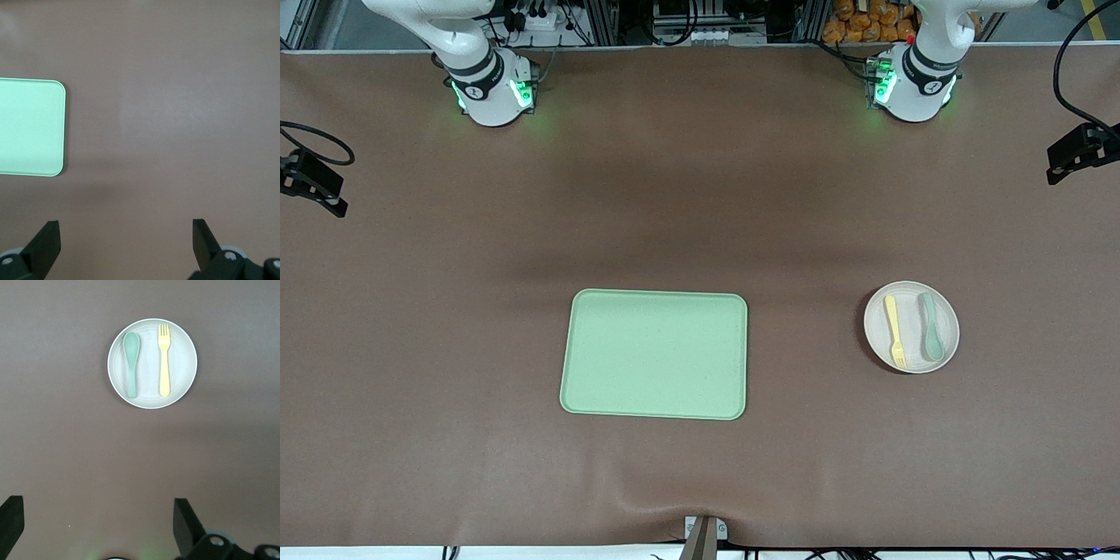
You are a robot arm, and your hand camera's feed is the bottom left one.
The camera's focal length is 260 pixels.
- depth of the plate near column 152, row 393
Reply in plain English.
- In this image, the depth of the plate near column 152, row 393 is roughly 612 millimetres.
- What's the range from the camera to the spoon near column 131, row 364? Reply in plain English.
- The spoon near column 131, row 364 has a depth from the camera of 580 millimetres.
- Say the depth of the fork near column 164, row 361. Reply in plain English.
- The range from the camera to the fork near column 164, row 361 is 589 millimetres.
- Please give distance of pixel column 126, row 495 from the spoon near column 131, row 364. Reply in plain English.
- distance from pixel column 126, row 495 to the spoon near column 131, row 364 is roughly 339 millimetres
